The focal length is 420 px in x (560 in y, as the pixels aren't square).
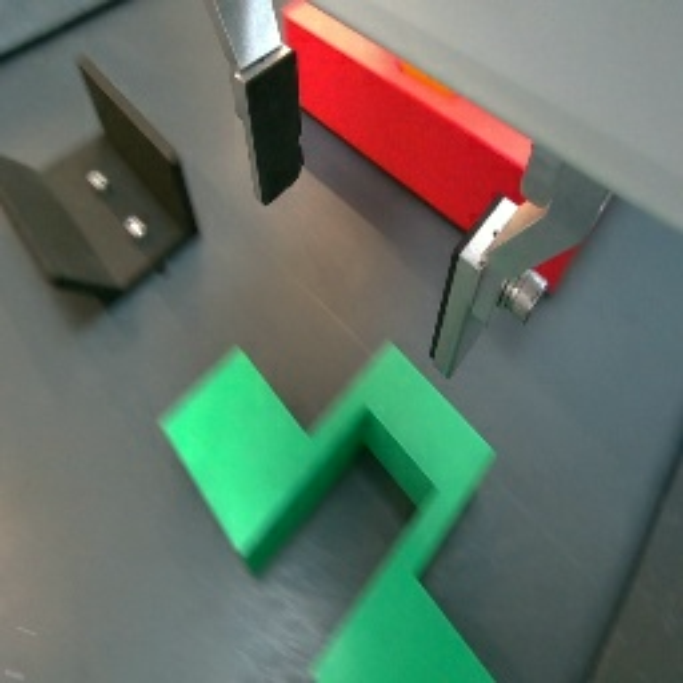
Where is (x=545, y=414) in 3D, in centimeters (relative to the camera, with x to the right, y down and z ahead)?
(11.3, 3.0, 22.1)

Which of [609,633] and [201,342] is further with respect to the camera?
[201,342]

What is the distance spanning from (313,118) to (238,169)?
7.1 centimetres

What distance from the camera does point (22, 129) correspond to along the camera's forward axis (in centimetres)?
33.1

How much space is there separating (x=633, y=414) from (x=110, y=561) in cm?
26.9

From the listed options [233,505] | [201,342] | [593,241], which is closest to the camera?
[233,505]

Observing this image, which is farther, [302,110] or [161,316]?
[302,110]

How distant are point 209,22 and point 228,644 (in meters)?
0.408

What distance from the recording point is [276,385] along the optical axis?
230 mm

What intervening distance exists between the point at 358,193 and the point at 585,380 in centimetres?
16.8

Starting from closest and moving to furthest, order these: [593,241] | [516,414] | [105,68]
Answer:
[516,414]
[593,241]
[105,68]

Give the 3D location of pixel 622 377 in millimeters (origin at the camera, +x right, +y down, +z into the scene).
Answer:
(161, 15, 230)

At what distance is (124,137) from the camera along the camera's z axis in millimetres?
279

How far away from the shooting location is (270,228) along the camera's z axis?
282 mm

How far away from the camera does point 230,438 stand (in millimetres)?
184

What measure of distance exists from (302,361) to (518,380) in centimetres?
12.1

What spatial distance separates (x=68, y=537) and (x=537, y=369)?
250 mm

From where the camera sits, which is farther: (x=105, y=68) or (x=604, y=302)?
(x=105, y=68)

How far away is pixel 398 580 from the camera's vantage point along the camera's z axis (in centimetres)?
15.9

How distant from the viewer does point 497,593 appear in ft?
0.602

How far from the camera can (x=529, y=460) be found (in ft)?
0.689

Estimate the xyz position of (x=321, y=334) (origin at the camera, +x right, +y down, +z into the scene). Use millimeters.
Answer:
(-7, -3, 244)

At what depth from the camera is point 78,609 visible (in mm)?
182
